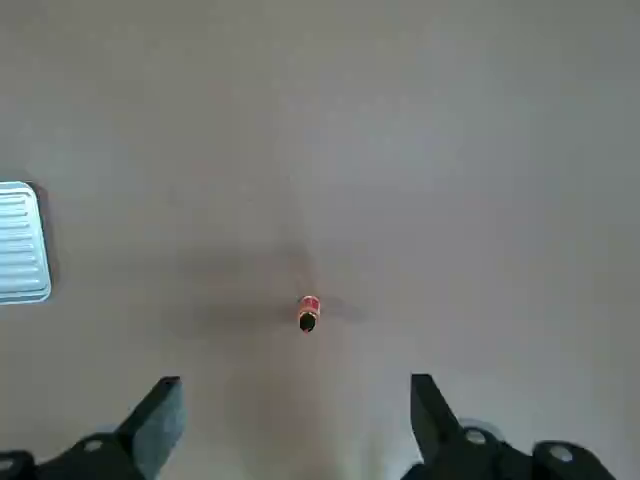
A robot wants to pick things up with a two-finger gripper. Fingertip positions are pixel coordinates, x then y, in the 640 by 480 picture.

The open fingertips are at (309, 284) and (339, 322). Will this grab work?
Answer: No

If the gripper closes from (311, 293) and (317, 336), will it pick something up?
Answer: Yes

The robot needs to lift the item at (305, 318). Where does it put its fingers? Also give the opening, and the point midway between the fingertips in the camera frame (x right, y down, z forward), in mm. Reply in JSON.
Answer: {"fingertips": [[292, 312], [324, 318]], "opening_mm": 47, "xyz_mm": [-19, 108, 570]}

